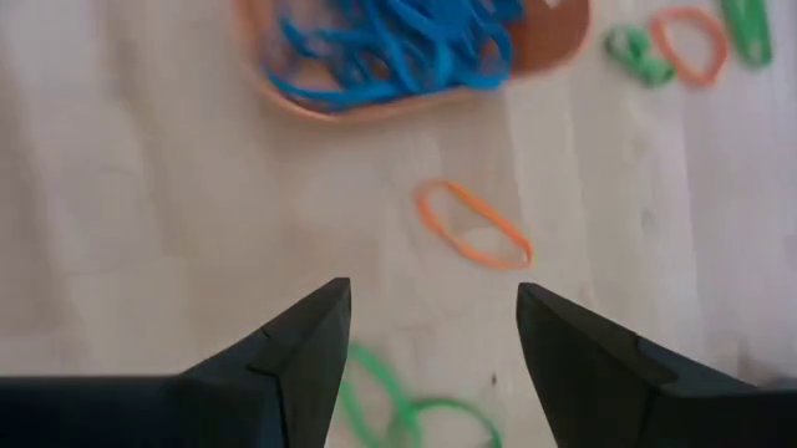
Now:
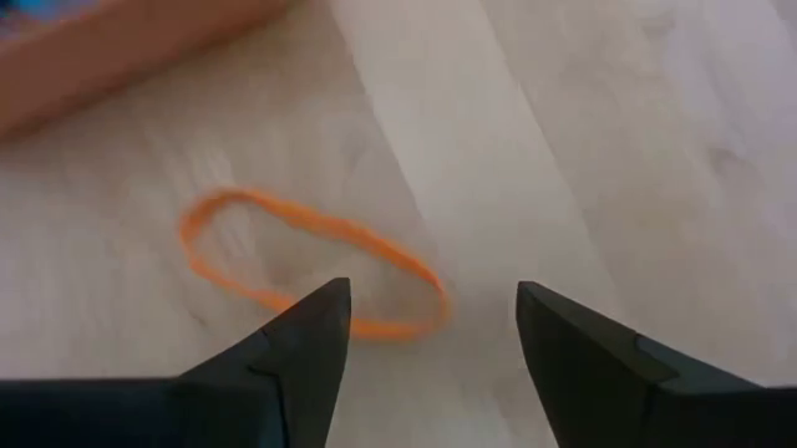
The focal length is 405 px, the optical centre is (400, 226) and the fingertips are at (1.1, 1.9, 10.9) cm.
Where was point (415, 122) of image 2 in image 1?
[531, 164]
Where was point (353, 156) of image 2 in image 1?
[499, 175]
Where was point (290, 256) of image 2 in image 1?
[462, 219]
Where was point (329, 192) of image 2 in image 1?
[484, 190]
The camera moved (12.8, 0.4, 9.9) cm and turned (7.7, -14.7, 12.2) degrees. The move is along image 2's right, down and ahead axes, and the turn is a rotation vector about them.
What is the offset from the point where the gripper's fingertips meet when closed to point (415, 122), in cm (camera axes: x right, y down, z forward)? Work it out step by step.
Match in image 1: (531, 164)
Lens distortion: small
Without the rotation = (531, 164) rotated by (-7.7, 14.7, -12.2) degrees = (642, 174)
Shift in x = 642 - 415 = 227 px
Pixels from centre = 642 - 400 = 242 px
Depth = (focal length * move right - pixels from centre * move ahead) / shift = (405 * 12.8 - 242 * 9.9) / 227 = (5184 - 2395.8) / 227 = 2788.2 / 227 = 12.3 cm
Right of the camera = (x - centre x) * depth / focal length = (415 - 400) * 12.3 / 405 = 0.5 cm
Down from the camera = (y - centre y) * depth / focal length = (122 - 226) * 12.3 / 405 = -3.2 cm
From the fingertips = (right, down, depth) - fingertips = (0.5, -3.2, 12.3) - (1.1, 1.9, 10.9) = (-0.6, -5.1, 1.4) cm
Between the fingers? no
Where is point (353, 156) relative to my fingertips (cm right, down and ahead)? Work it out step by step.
Match in image 1: (499, 175)
Lens distortion: small
Without the rotation = (499, 175) rotated by (-7.7, 14.7, -12.2) degrees = (608, 194)
Shift in x = 608 - 353 = 255 px
Pixels from centre = 608 - 400 = 208 px
Depth = (focal length * move right - pixels from centre * move ahead) / shift = (405 * 12.8 - 208 * 9.9) / 255 = (5184 - 2059.2) / 255 = 3124.8 / 255 = 12.3 cm
Right of the camera = (x - centre x) * depth / focal length = (353 - 400) * 12.3 / 405 = -1.4 cm
Down from the camera = (y - centre y) * depth / focal length = (156 - 226) * 12.3 / 405 = -2.1 cm
From the fingertips = (right, down, depth) - fingertips = (-1.4, -2.1, 12.3) - (1.1, 1.9, 10.9) = (-2.5, -4.0, 1.4) cm
Between the fingers? no
